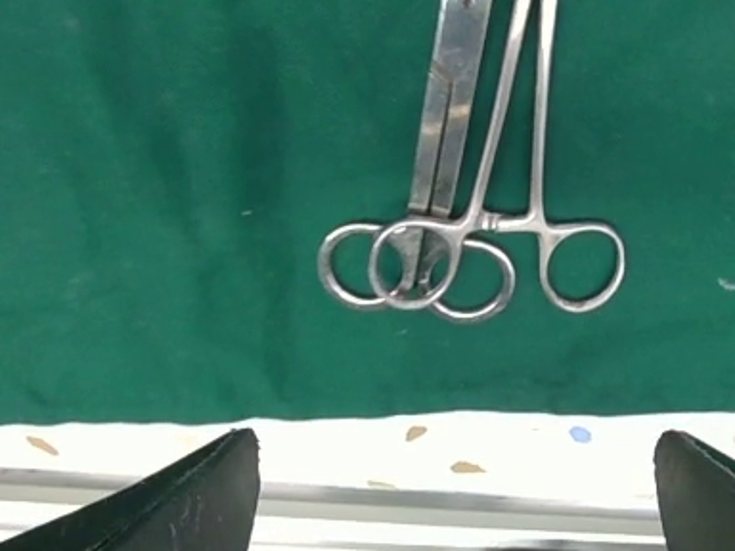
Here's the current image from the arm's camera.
[INFO] nearer item, the spot at (108, 190) vs the spot at (29, 358): The spot at (108, 190)
[INFO] the spot at (427, 314) camera range: 22.0 centimetres
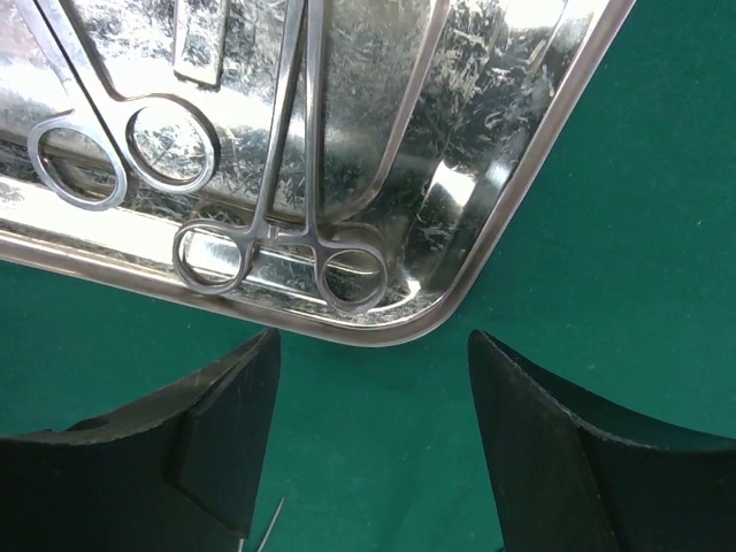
[INFO] nearer item, the spot at (582, 176) vs the spot at (107, 435): The spot at (107, 435)
[INFO] the spot at (23, 406) camera range: 20.0 centimetres
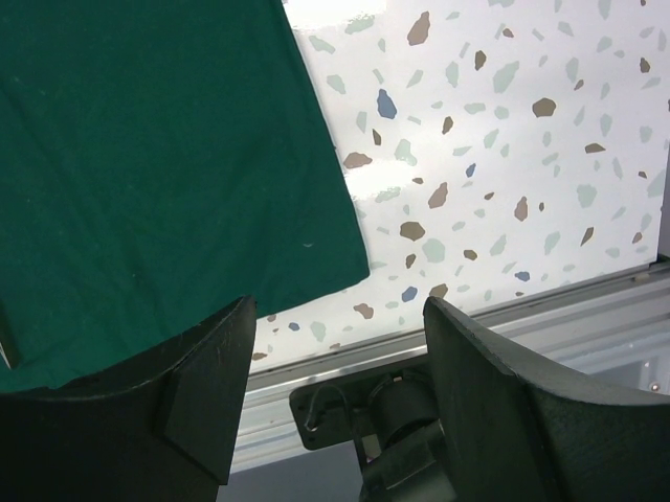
[INFO] the spot at (143, 66) camera range: 26.1 centimetres
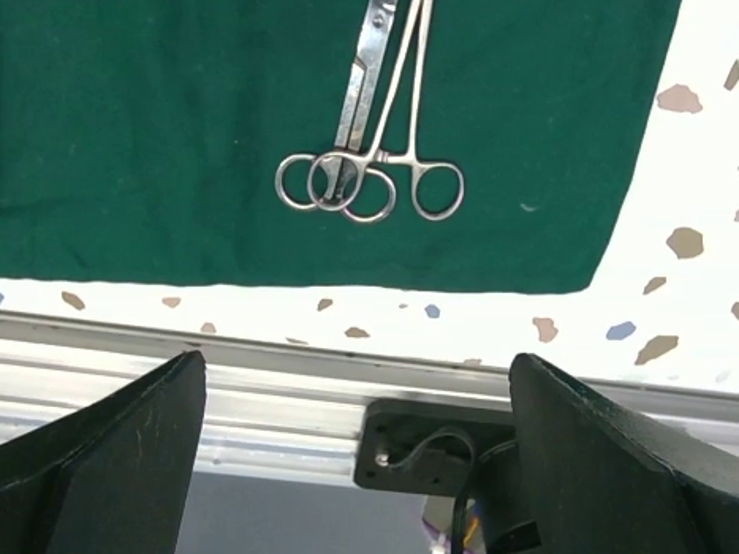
[INFO] the spot at (429, 212) camera range: 28.9 centimetres
